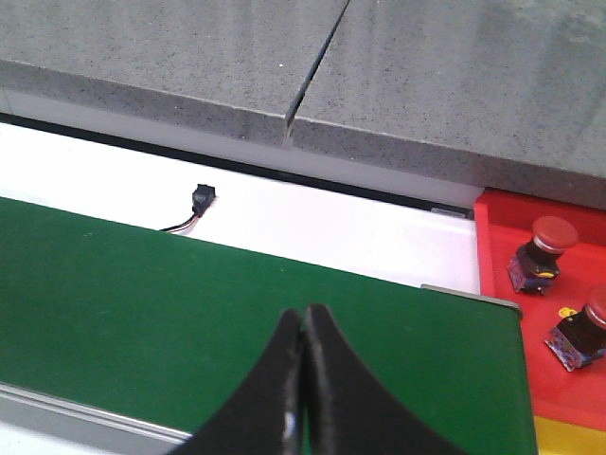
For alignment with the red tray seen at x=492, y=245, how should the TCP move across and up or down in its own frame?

20.1cm right, 13.5cm down

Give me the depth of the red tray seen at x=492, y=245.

50.3cm

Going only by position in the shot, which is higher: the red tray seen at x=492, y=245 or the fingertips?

the red tray seen at x=492, y=245

